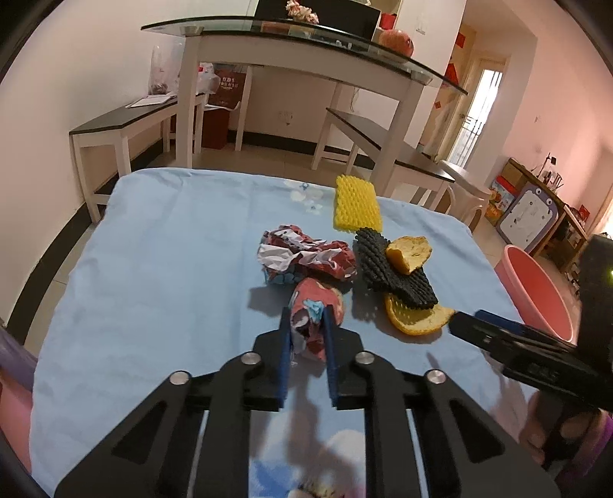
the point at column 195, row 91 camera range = 481 millimeters
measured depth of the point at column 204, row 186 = 250 millimeters
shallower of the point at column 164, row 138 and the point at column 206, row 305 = The point at column 206, row 305
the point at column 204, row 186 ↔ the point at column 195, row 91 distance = 470 millimeters
